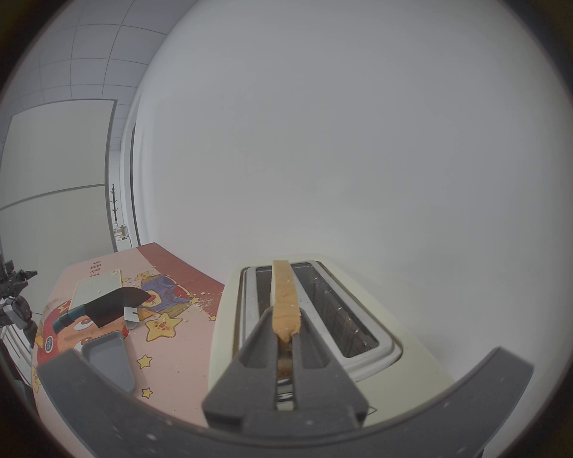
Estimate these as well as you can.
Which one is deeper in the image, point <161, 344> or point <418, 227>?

point <161, 344>

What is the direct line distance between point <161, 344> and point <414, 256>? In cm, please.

about 45.5 centimeters

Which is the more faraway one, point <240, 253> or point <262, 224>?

point <240, 253>

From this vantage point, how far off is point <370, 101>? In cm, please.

about 17.8 centimeters

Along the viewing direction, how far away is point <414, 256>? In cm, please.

about 17.7 centimeters

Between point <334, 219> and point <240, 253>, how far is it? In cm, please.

about 23.8 centimeters

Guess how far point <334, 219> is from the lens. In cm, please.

about 23.7 centimeters

